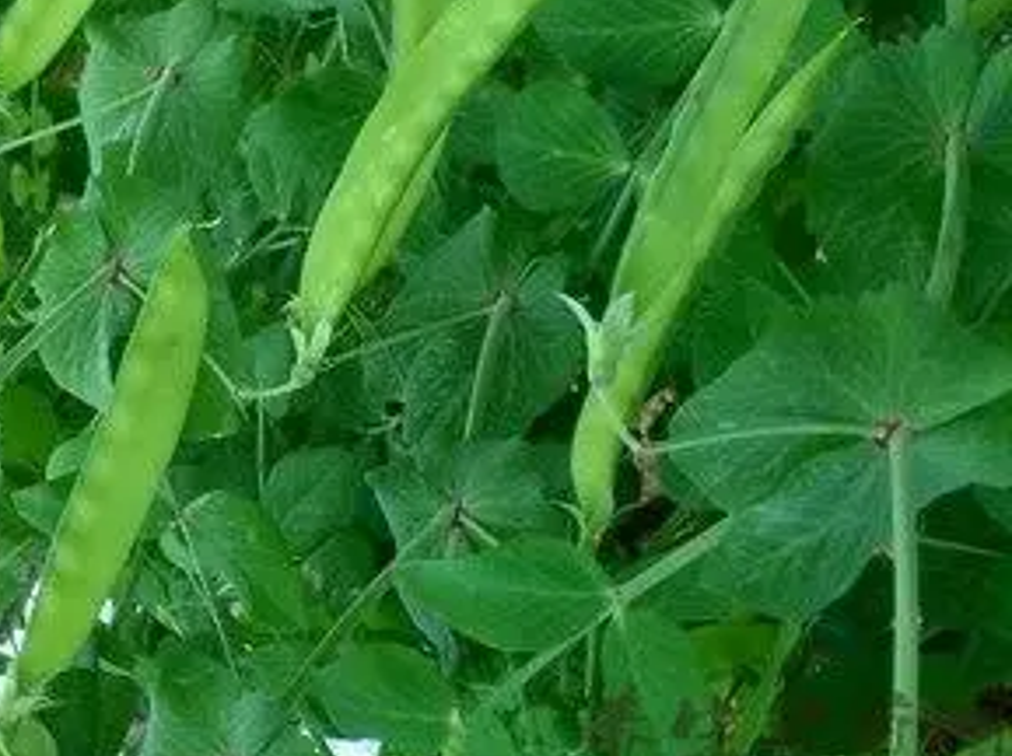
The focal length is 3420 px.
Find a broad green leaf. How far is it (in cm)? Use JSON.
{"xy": [470, 327], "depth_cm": 60.0}
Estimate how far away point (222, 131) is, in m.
0.632
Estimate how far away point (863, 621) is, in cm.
58.9
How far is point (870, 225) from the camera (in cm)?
55.2
